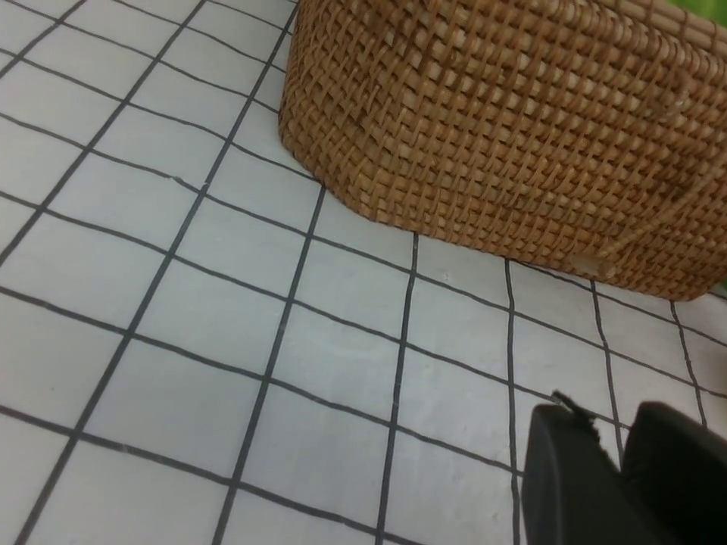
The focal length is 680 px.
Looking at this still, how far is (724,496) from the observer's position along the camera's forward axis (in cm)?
9.2

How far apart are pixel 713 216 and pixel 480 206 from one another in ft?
0.348

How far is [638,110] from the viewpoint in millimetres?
272

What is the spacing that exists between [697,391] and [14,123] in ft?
1.025

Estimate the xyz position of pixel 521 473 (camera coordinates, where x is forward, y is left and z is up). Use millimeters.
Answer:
(245, -56, -71)

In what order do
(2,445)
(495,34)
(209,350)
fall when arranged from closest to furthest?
(2,445) → (209,350) → (495,34)

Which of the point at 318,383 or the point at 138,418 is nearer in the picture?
the point at 138,418

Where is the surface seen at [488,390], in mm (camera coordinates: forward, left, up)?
(265, -48, -45)

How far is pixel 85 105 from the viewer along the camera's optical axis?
0.947 feet

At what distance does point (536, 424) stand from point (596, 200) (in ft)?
0.698

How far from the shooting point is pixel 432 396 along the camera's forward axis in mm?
253

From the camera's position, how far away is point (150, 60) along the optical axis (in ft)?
1.074

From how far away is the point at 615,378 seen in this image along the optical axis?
0.299 meters

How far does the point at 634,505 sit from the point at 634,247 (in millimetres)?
261

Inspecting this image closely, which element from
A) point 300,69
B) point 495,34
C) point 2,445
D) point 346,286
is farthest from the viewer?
point 300,69

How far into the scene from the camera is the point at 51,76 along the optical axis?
29.3cm

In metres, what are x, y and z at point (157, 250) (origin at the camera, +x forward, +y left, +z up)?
(0.250, 0.076, 0.008)

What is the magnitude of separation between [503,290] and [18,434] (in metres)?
0.205

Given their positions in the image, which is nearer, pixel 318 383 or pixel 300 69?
pixel 318 383

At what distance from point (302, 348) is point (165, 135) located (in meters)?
0.119

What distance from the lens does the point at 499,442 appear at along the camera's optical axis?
0.250 meters

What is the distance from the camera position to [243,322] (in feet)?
0.795

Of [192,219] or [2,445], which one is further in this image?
[192,219]
